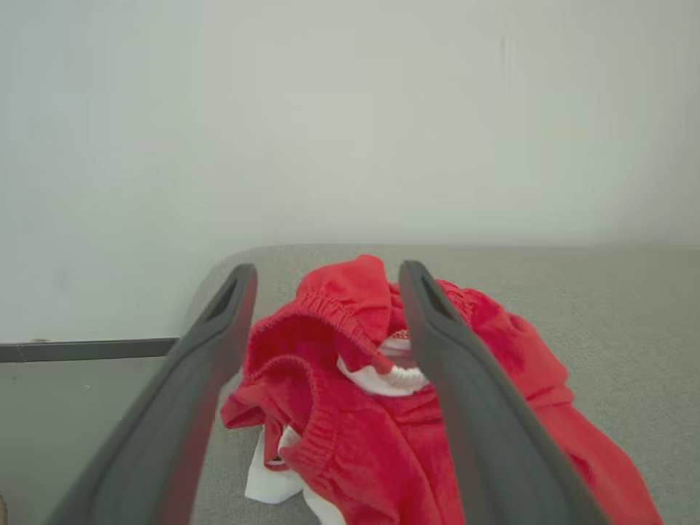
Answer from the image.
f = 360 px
Operator: Guess how far the clothing at pixel [352, 409] is from the lens.
[A] 39 mm
[B] 140 mm
[C] 60 mm
[D] 91 mm
Robot: B
Operator: Is the surface at [557, 52] more distant from the camera than 800 mm?
[A] No
[B] Yes
Robot: A
Operator: Could you estimate how far the surface at [127, 232] is from the camera?
[A] 304 mm
[B] 203 mm
[C] 456 mm
[D] 135 mm
Robot: C
Operator: Find which of the surface at [698, 216] and the surface at [232, 100] lies farther from the camera.
[A] the surface at [698, 216]
[B] the surface at [232, 100]
Robot: A
Operator: Find the distance between the surface at [621, 305] and the camera.
[A] 398 mm
[B] 817 mm
Robot: A
